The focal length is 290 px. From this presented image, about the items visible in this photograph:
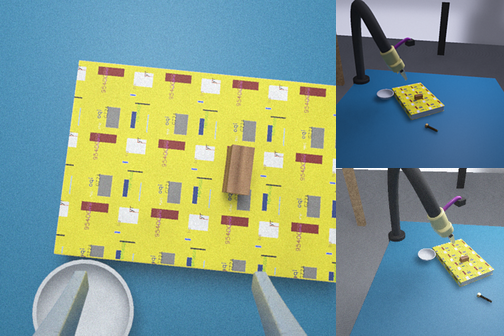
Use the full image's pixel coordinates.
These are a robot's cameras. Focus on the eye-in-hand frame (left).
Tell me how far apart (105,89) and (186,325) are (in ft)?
0.70

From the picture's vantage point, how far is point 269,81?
24.4cm

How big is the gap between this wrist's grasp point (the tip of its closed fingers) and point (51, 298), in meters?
0.16

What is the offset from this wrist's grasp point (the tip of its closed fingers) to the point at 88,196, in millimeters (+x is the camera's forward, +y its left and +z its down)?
(107, 65, -26)

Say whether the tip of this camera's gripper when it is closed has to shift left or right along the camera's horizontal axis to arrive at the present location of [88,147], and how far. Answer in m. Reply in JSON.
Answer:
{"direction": "left", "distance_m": 0.066}

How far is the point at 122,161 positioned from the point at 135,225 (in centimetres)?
5.2

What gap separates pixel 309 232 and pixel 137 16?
24.7 centimetres

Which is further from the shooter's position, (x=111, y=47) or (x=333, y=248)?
(x=111, y=47)

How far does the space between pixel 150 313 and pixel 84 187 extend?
125mm

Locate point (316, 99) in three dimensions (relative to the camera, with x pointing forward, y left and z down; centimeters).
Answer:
(24.3, -12.4, -5.7)

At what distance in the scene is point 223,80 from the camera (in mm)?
244

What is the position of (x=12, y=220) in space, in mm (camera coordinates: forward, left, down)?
(260, 139, 47)

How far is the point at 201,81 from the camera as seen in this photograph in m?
0.24

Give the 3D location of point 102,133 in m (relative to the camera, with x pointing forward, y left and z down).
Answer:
(0.239, 0.054, -0.028)

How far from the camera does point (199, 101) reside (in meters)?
0.24

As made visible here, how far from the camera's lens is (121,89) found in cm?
24.3

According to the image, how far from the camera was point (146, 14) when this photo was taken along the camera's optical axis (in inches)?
10.93

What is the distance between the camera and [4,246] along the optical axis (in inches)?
10.16

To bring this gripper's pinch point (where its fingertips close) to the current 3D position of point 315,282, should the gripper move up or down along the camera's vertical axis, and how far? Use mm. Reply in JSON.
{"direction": "down", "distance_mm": 52}

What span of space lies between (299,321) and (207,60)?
0.25 metres

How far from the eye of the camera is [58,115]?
269mm

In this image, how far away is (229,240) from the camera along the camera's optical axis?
0.23 meters

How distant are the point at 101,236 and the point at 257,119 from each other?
15.9 centimetres
